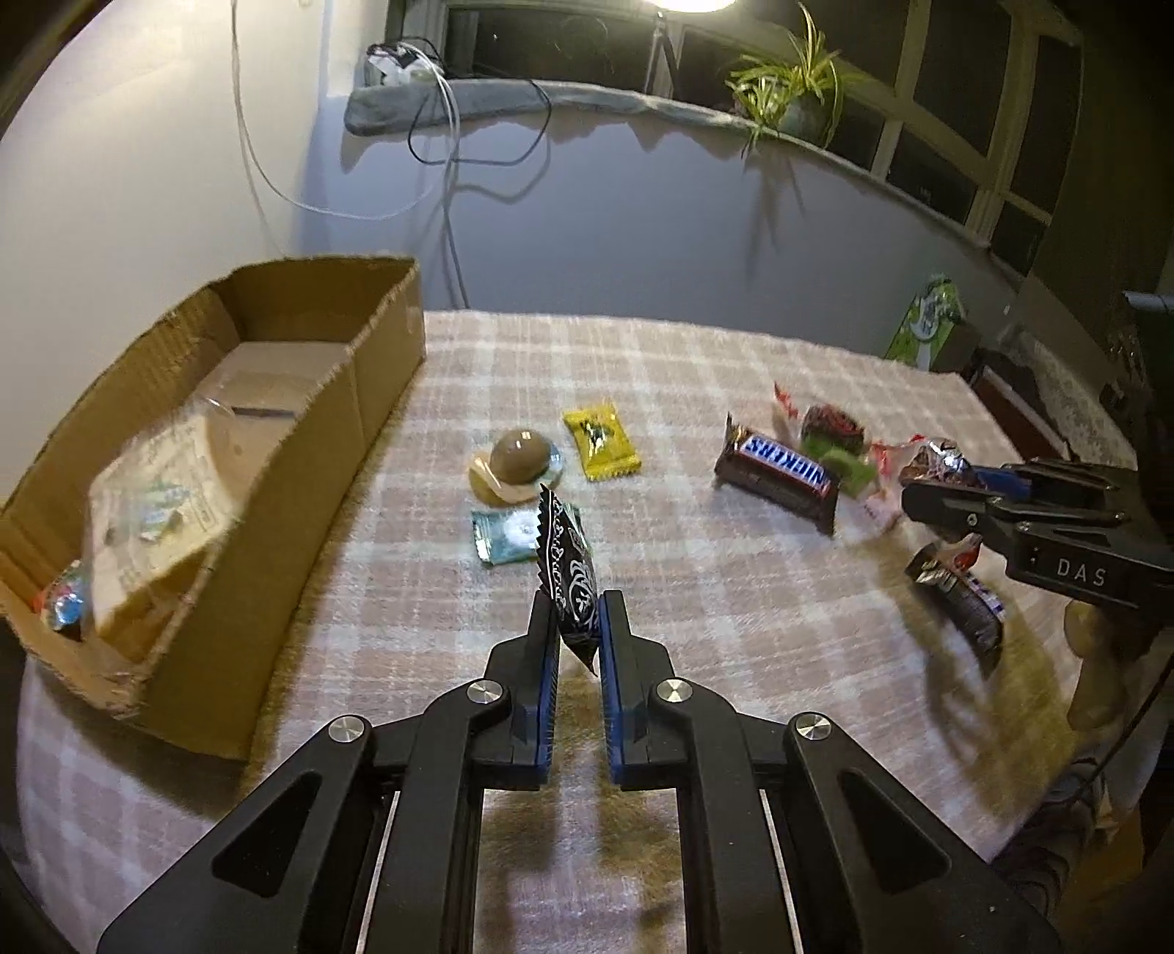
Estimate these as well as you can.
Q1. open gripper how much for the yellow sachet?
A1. Approximately 2.5 cm.

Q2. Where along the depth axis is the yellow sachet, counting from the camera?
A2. Approximately 21.7 cm.

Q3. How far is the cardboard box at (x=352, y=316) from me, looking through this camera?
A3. Approximately 24.8 cm.

